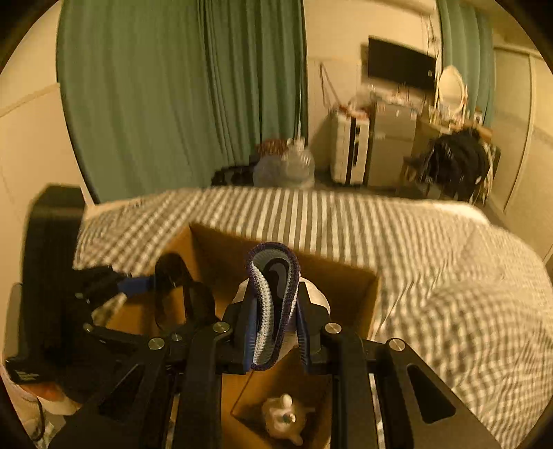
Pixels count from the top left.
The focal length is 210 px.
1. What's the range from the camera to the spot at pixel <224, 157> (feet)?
6.9 ft
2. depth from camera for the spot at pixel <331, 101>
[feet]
5.5 ft
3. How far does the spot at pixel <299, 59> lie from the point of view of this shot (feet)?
4.9 ft
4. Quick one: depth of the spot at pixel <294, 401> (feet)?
0.6 ft
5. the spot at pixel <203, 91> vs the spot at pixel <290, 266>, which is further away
the spot at pixel <203, 91>
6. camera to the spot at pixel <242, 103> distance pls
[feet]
6.0 ft
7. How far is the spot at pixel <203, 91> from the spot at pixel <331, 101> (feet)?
3.9 ft
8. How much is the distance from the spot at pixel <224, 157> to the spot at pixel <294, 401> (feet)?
7.4 ft
